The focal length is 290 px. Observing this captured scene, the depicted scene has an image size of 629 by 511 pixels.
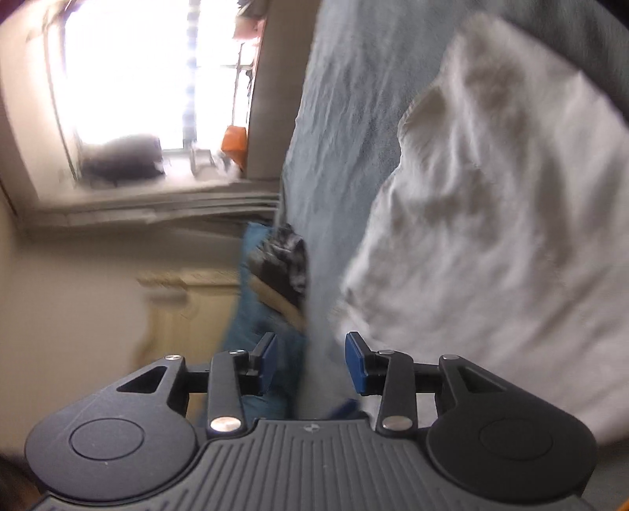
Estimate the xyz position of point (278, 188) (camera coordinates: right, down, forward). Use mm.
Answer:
(-213, -519, 1792)

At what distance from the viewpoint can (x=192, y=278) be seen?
1630 mm

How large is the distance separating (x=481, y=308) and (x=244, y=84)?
2233 millimetres

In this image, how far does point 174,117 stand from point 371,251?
2.351 metres

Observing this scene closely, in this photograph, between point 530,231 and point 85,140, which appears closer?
point 530,231

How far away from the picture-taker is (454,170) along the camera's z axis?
0.178 metres

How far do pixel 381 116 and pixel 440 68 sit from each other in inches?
4.98

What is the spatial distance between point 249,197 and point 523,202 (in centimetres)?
170.5

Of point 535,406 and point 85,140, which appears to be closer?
point 535,406

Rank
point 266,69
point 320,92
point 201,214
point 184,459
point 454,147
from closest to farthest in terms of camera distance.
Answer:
point 184,459 < point 454,147 < point 320,92 < point 266,69 < point 201,214

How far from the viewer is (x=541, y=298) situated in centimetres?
12.7

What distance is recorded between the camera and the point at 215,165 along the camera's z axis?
2026mm

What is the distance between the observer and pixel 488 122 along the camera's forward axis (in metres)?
0.143

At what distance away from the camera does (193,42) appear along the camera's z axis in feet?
4.819

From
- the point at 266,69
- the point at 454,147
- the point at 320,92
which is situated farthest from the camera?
the point at 266,69

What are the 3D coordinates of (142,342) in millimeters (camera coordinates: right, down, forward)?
(-945, 403, 1408)

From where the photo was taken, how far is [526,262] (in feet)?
0.450

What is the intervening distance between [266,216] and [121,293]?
40.73 inches

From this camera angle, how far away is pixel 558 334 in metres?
0.115

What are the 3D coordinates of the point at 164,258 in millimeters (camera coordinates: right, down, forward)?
(-947, -78, 1714)

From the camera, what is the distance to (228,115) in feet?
6.592

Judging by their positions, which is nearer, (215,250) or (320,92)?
(320,92)

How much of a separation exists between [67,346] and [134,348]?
0.504 meters
